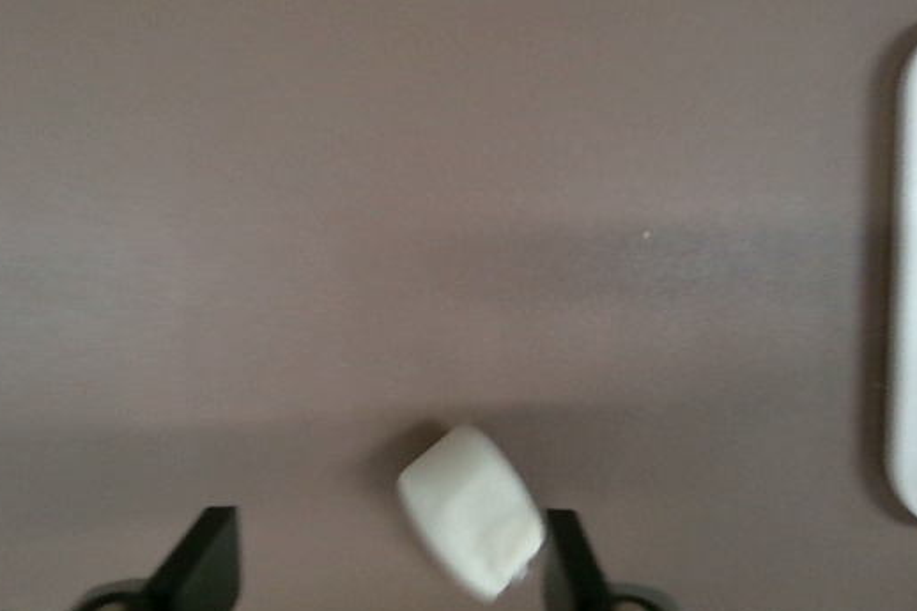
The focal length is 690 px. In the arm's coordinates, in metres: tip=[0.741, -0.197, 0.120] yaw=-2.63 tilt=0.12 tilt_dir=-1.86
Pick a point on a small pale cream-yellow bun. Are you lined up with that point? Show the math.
Small pale cream-yellow bun: pixel (473, 510)
Where the gripper would land: (383, 456)
Gap right in the image ≈ 0.032 m
Gap up in the image ≈ -0.016 m
Image right, in the arm's axes = (cos(yaw), sin(yaw)) = (cos(-2.63), sin(-2.63)) = (-0.872, -0.490)
Image up, in the arm's axes = (-sin(yaw), cos(yaw)) = (0.490, -0.872)
Move = gap right · image right + gap up · image up = 0.032 · (-0.872, -0.490) + (-0.016) · (0.490, -0.872) = (-0.036, -0.002) m
New position = tip + move = (0.741, -0.197) + (-0.036, -0.002) = (0.705, -0.199) m
Length of the move = √((-0.036)² + (-0.002)²) = 0.036 m
Lined up (within 0.02 m)? 0.036 ≥ 0.02, so no
